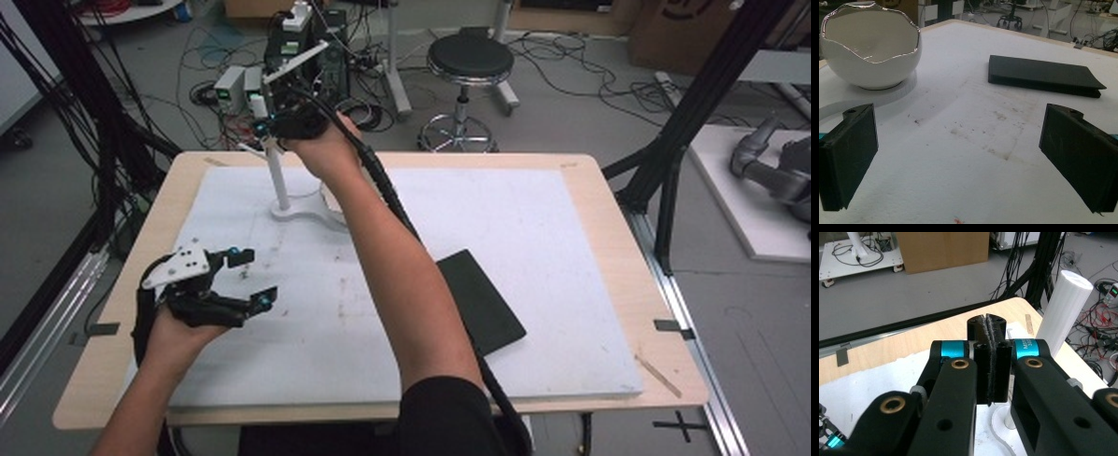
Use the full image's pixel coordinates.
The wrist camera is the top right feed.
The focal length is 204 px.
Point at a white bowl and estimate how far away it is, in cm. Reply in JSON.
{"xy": [871, 44], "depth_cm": 33.1}
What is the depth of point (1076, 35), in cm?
265.2
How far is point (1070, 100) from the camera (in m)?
0.330
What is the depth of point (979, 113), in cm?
29.0
